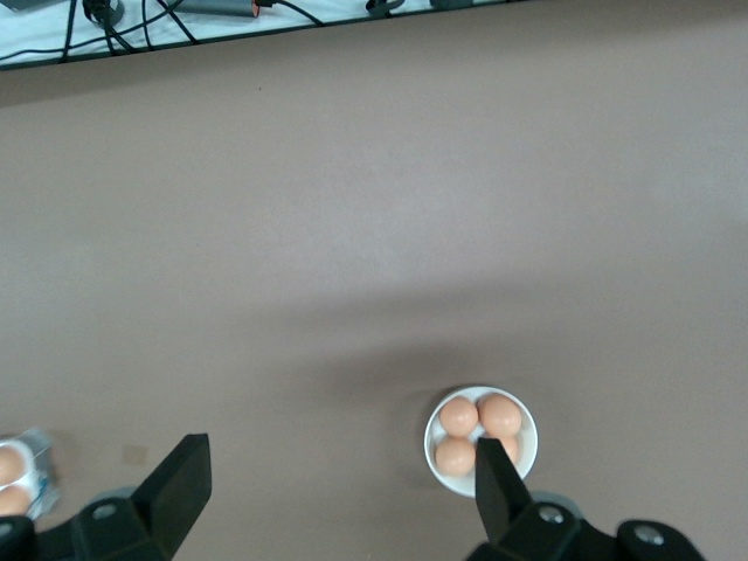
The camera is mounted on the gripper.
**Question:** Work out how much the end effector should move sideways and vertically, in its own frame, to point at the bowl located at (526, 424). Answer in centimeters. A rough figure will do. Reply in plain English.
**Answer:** Move the gripper 18 cm right and 13 cm down.

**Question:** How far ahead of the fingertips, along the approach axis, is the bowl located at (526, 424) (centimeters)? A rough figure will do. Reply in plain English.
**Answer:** Approx. 31 cm.

